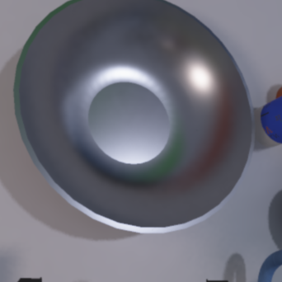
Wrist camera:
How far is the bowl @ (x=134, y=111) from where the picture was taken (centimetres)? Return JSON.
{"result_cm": 24.5}
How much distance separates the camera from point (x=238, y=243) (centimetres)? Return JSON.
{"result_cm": 25.2}
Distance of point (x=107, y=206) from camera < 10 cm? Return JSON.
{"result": false}
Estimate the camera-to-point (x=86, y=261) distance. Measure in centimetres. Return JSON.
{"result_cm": 20.5}
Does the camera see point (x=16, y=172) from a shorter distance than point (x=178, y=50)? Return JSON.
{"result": true}
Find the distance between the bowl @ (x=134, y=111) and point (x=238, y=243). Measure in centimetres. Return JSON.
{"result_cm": 14.5}
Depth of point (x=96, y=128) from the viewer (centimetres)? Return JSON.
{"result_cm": 22.9}
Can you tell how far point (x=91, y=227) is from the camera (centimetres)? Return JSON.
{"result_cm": 21.3}
